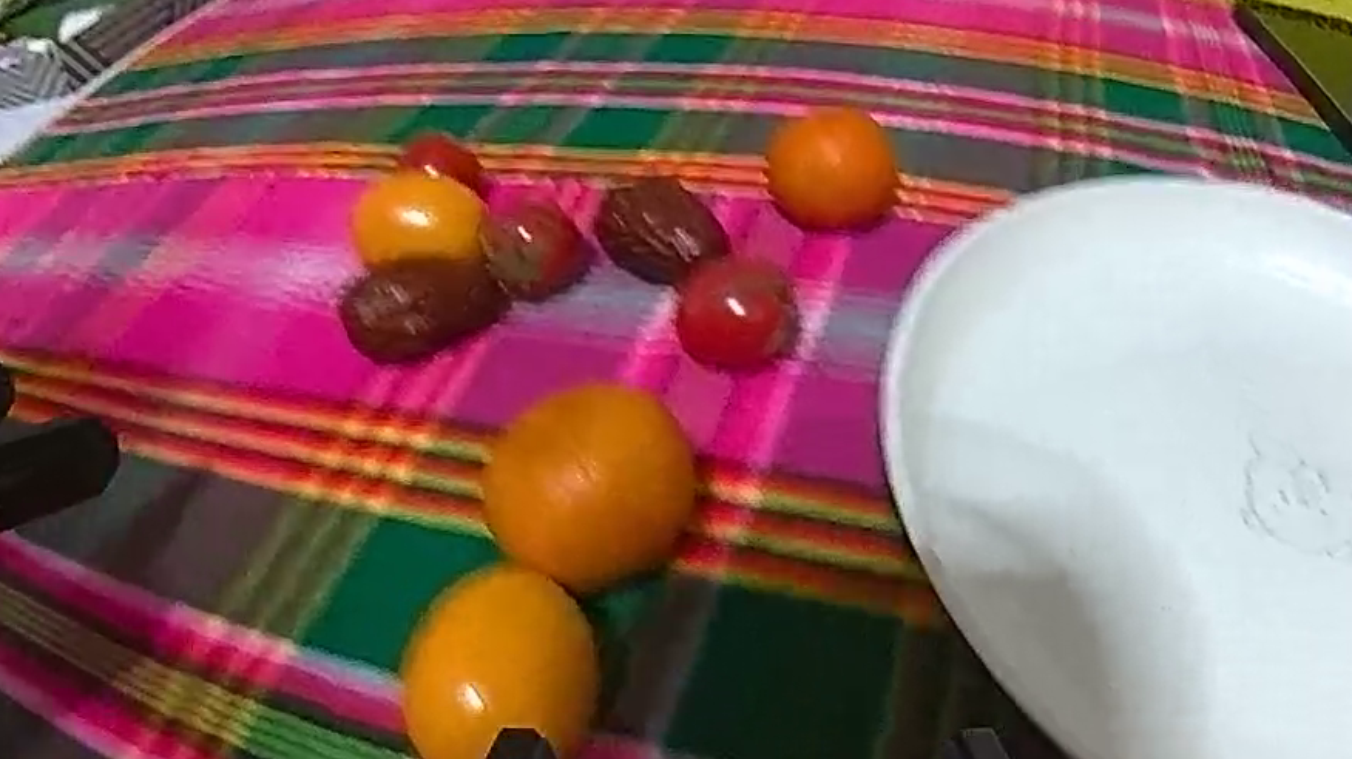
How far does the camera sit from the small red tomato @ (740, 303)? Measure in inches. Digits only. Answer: 8
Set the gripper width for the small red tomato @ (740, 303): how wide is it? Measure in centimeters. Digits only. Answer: 3
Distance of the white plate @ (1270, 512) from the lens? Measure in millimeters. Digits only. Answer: 176
